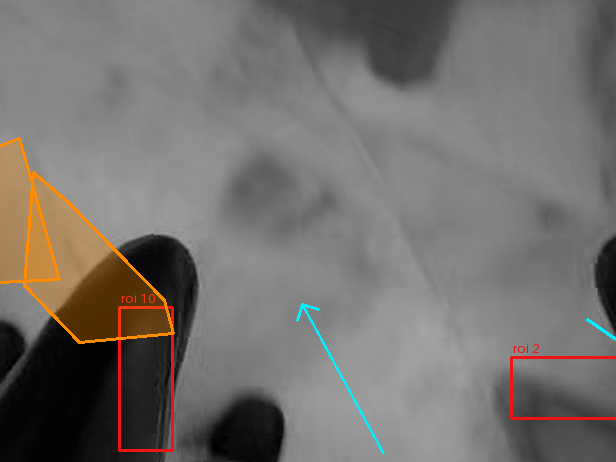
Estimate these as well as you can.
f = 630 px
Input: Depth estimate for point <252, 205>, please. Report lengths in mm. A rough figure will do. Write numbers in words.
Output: six hundred fifty-seven millimetres
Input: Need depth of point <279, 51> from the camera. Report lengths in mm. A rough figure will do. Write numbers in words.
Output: six hundred seventy-five millimetres
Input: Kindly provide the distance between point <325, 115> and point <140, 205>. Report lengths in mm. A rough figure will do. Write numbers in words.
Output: two hundred seventeen millimetres
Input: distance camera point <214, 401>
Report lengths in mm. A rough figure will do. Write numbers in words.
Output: six hundred twenty-six millimetres
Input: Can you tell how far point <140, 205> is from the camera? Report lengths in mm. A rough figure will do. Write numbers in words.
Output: six hundred fifty-four millimetres
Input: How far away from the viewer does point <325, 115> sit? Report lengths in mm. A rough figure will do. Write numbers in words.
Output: six hundred sixty-eight millimetres
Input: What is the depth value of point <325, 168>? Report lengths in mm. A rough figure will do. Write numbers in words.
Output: six hundred sixty-one millimetres
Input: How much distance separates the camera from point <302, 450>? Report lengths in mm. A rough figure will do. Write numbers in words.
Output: six hundred eighteen millimetres
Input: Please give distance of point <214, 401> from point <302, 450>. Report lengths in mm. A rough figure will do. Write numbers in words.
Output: one hundred one millimetres
